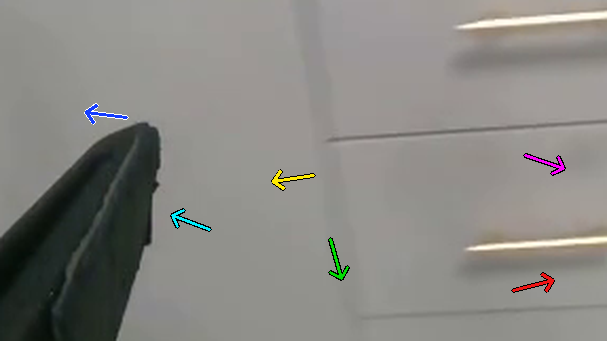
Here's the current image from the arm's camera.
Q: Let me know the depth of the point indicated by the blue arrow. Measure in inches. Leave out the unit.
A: 26.1
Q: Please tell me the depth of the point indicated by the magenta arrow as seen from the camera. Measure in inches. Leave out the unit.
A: 24.9
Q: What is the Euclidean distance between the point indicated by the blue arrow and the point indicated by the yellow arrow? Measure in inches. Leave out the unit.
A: 7.3
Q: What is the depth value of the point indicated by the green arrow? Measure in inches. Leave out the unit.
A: 29.2
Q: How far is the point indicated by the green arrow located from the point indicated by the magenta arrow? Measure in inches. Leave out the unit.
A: 10.2
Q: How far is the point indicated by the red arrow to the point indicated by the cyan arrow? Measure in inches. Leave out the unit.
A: 15.9
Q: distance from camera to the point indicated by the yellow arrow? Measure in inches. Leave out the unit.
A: 26.7
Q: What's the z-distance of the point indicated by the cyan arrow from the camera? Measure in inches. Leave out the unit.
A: 28.4
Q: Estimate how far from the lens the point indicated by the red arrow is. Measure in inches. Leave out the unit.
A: 28.0
